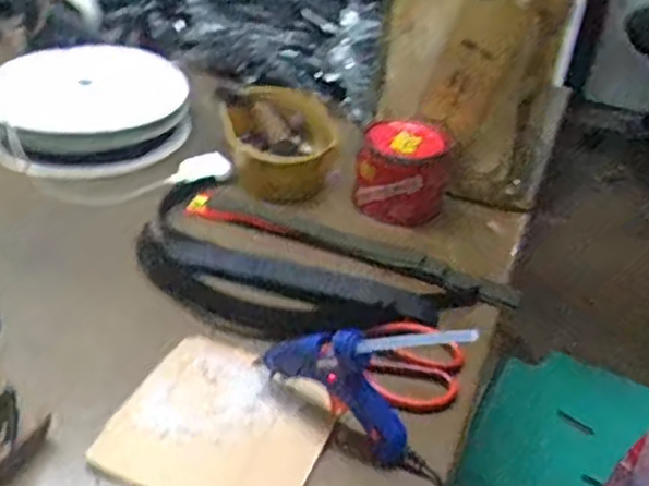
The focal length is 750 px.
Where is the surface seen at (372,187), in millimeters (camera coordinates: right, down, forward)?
(55, -63, 856)

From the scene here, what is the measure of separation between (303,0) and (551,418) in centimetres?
67.5

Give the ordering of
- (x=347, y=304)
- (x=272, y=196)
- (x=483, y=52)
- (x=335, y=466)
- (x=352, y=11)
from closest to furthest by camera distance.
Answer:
(x=335, y=466), (x=347, y=304), (x=483, y=52), (x=272, y=196), (x=352, y=11)

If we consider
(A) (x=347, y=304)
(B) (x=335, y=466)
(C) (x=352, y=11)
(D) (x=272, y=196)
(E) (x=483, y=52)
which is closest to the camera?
(B) (x=335, y=466)

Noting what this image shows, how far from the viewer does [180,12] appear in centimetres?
114.1

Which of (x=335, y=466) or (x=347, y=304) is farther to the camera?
(x=347, y=304)

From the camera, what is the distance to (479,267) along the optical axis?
93.0 centimetres

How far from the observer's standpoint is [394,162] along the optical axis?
825mm

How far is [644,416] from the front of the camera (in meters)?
1.035

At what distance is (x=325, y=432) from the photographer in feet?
1.944

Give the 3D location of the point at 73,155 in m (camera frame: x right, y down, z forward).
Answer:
(-0.292, -0.102, 0.872)

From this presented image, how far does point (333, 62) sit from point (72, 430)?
25.37 inches

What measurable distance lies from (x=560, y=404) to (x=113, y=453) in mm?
692

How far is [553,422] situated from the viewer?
3.381 feet

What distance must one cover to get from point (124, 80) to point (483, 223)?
501 millimetres

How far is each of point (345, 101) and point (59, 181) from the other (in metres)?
0.426

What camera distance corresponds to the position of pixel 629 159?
2.449 meters

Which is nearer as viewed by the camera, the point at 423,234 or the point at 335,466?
the point at 335,466

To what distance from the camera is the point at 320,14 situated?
3.347ft

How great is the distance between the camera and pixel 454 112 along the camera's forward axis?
90.0 centimetres

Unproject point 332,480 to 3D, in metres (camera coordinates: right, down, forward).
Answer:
(0.006, 0.180, 0.565)

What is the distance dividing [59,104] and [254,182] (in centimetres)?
26.4

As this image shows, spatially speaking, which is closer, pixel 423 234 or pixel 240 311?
pixel 240 311
